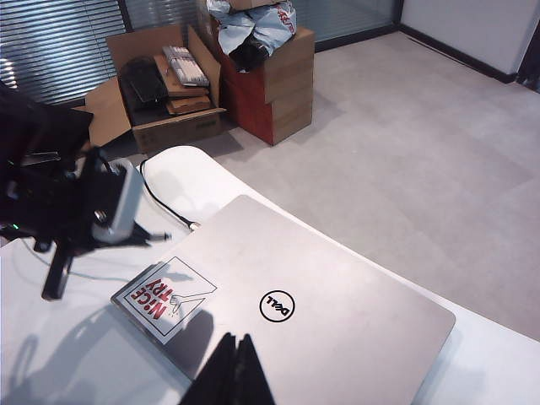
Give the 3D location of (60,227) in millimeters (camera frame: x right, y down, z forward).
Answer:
(-204, 25, 366)

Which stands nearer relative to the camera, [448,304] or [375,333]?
[375,333]

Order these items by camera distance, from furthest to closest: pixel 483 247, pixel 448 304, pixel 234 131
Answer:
pixel 234 131 > pixel 483 247 > pixel 448 304

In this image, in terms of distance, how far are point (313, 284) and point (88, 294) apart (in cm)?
27.9

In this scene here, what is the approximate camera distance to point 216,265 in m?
0.48

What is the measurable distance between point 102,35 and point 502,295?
2.12 meters

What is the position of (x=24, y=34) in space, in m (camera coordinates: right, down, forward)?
(-1.175, -0.783, 1.793)

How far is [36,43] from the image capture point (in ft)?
6.05

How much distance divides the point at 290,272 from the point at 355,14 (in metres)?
2.62

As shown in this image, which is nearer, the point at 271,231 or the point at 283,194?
the point at 271,231

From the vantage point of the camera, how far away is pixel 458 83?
7.386 feet

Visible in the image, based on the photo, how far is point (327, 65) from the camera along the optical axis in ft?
8.15

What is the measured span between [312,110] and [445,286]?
3.875 feet

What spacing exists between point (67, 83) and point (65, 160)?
512 millimetres

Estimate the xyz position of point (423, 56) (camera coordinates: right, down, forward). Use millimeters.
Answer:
(972, -942, 2516)

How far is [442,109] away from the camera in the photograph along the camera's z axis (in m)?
2.05

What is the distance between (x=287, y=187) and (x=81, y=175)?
49.88 inches

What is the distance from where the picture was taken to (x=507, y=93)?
2150 mm

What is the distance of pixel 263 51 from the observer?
58.46 inches

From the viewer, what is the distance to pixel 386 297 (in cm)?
43.9

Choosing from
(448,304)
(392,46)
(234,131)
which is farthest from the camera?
(392,46)

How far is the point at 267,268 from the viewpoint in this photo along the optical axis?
0.47 meters

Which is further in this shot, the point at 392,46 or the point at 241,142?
the point at 392,46
